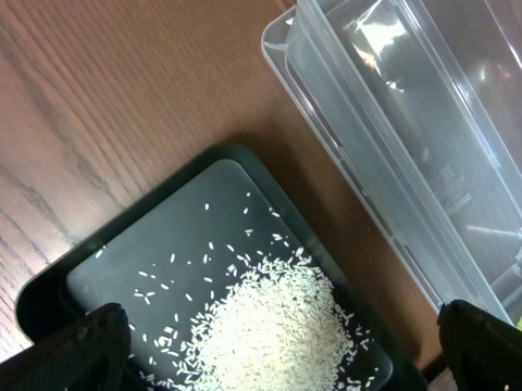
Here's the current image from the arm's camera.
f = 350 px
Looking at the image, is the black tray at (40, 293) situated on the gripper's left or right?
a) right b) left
b)

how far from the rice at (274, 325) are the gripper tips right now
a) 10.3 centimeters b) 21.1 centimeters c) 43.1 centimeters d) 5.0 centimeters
b)

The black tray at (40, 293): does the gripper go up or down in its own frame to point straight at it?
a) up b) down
b)

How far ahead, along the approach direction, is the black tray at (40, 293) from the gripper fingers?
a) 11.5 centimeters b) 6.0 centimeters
a)

